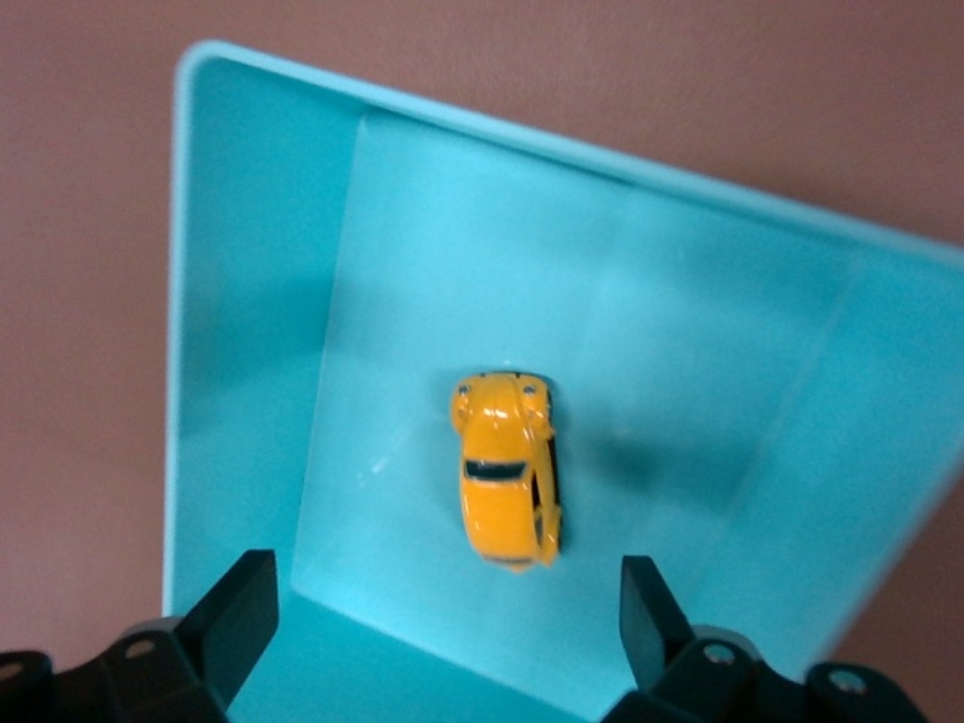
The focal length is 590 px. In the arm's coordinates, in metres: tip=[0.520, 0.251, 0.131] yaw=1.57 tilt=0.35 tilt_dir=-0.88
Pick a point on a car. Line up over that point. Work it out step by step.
Car: at (500, 407)
Going straight down, the gripper lands at: (530, 429)
Offset right in the picture ≈ -0.014 m
Offset up in the picture ≈ 0.009 m
Picture right, in the arm's axes = (cos(yaw), sin(yaw)) = (cos(1.57), sin(1.57)) = (0.001, 1.000)
Picture up, in the arm's axes = (-sin(yaw), cos(yaw)) = (-1.000, 0.001)
Move = offset right × picture right + offset up × picture up = -0.014 × (0.001, 1.000) + 0.009 × (-1.000, 0.001) = (-0.009, -0.014) m
Target = tip + move = (0.520, 0.251) + (-0.009, -0.014) = (0.511, 0.237) m
Length of the move = √((-0.009)² + (-0.014)²) = 0.017 m
Lined up to begin with (within 0.02 m)? 0.017 < 0.02, so yes
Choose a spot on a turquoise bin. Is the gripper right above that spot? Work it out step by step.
Turquoise bin: at (747, 353)
Going straight down, the gripper lands at: (530, 429)
Offset right in the picture ≈ 0.092 m
Offset up in the picture ≈ 0.037 m
Picture right, in the arm's axes = (cos(yaw), sin(yaw)) = (cos(1.57), sin(1.57)) = (0.001, 1.000)
Picture up, in the arm's axes = (-sin(yaw), cos(yaw)) = (-1.000, 0.001)
Move = offset right × picture right + offset up × picture up = 0.092 × (0.001, 1.000) + 0.037 × (-1.000, 0.001) = (-0.037, 0.092) m
Target = tip + move = (0.520, 0.251) + (-0.037, 0.092) = (0.483, 0.343) m
Length of the move = √((-0.037)² + 0.092²) = 0.099 m
Lined up (within 0.02 m)? 0.099 ≥ 0.02, so no
